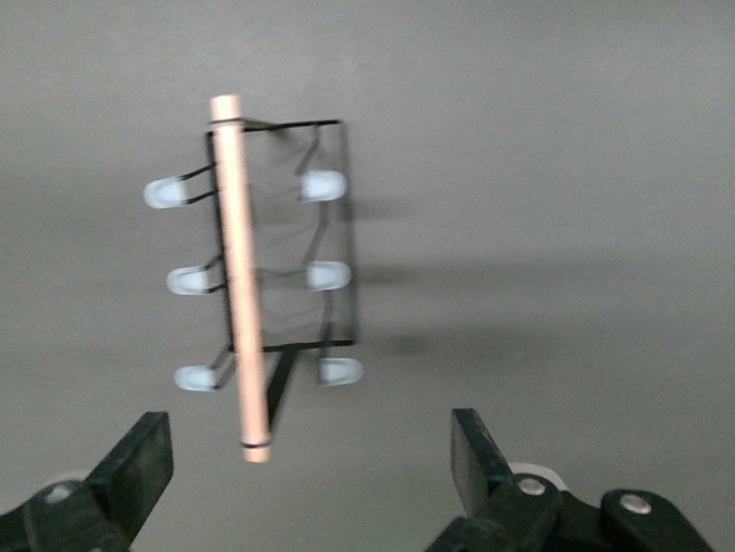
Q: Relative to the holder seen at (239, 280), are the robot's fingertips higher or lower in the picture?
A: The robot's fingertips are lower in the picture.
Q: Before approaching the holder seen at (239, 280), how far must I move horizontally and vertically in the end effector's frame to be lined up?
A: The gripper should go 2.3 in left and 1.4 in up.
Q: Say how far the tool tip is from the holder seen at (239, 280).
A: Around 6.6 in, I'd say.
